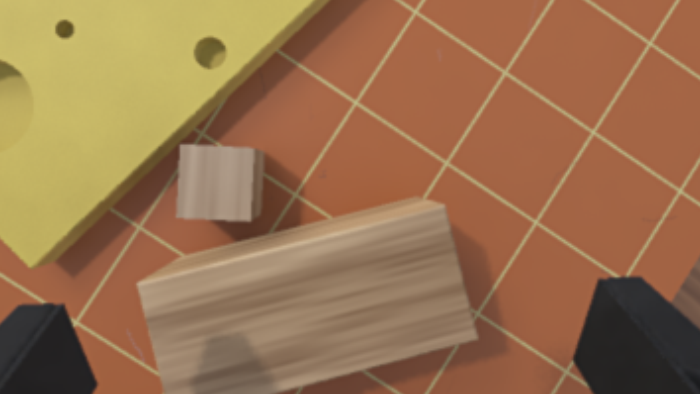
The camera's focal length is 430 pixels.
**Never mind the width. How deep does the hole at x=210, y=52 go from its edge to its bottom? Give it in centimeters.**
0.7 centimetres

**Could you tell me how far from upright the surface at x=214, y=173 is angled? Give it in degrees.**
90 deg

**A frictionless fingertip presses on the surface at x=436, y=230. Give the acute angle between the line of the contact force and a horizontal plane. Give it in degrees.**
90 deg

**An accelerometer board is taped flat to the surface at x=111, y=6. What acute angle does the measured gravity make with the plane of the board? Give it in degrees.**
90 deg

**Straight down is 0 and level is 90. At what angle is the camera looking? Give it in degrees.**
5 deg

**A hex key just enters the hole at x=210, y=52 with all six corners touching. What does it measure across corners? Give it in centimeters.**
1.1 centimetres

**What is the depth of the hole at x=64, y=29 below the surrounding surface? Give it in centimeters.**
0.6 centimetres

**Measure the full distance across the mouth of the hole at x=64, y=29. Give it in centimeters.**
0.7 centimetres

